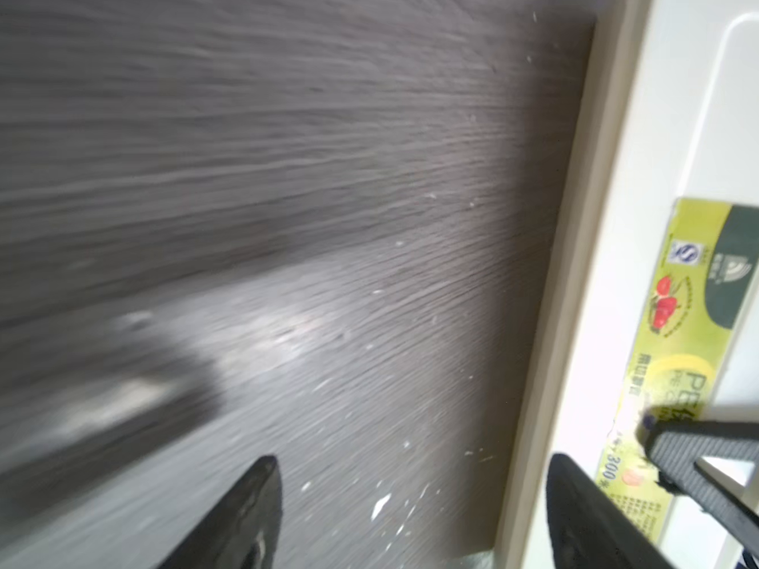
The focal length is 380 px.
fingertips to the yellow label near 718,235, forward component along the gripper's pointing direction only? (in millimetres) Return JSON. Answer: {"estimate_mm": 56}
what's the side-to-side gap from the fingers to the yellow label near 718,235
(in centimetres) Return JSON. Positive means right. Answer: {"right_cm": 10.5}
